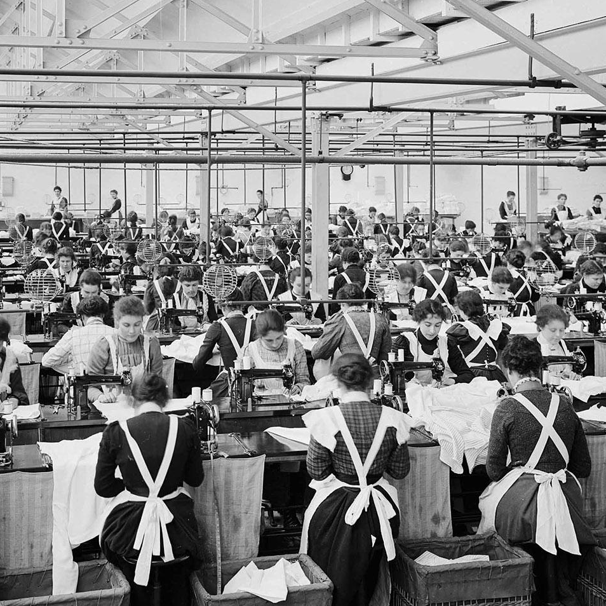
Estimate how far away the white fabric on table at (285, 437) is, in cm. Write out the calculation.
Edge pixels: (266, 432), (310, 434)
Physical span ≈ 24.3 cm
Span in the image = sqrt((310 - 266)^2 + (434 - 432)^2) = 44 px
Focal length ≈ 1000 px
Depth = focal length * physical span / span in the image = 1000 * 24.3 / 44 = 552.3 cm
